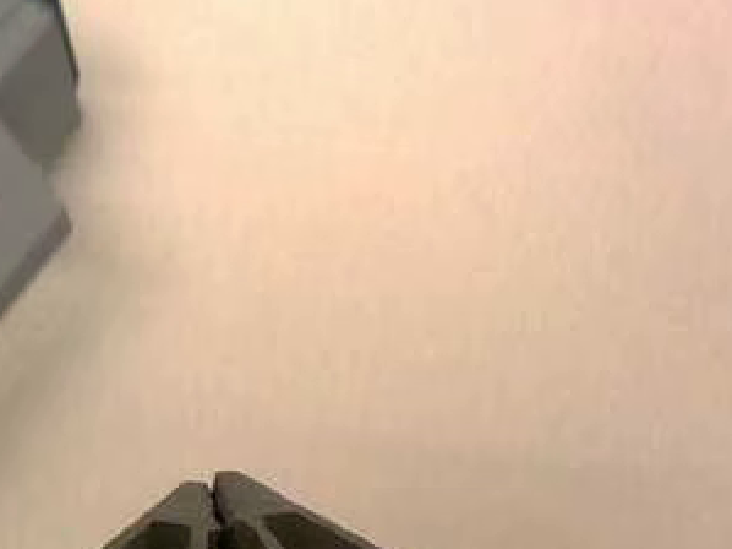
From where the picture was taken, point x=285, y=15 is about 15 in away.
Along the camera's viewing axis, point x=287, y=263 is 14 in out.
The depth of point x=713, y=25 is 16 in.
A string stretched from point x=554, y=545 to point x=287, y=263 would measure 5 in.
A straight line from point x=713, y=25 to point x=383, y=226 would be 5 in long.
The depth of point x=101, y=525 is 13 in.
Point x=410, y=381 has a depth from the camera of 14 in.
